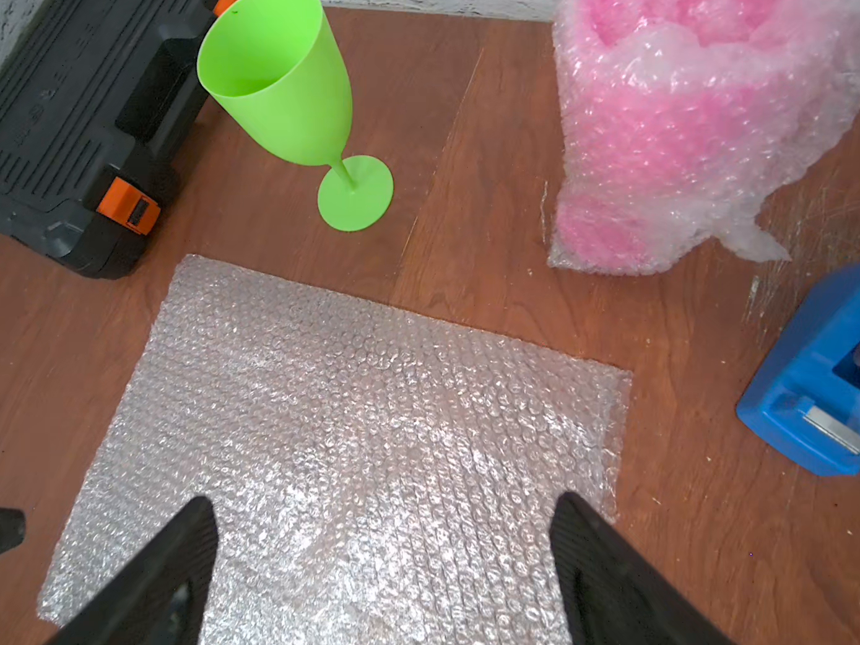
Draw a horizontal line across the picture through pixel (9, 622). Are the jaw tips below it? no
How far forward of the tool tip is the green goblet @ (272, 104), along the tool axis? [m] 0.199
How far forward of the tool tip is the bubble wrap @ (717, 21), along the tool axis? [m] 0.136
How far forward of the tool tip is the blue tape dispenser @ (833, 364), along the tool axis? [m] 0.122
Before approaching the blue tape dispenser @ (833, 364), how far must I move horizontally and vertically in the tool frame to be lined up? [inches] 9.5 to the right; 2.0 down
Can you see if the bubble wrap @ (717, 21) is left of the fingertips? no
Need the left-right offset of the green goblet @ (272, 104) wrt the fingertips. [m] 0.069 to the left
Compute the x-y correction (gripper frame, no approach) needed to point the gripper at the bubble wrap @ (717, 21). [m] 0.135 to the right; 0.101 up
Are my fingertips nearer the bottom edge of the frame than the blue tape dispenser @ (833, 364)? yes
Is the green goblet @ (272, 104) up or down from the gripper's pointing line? up
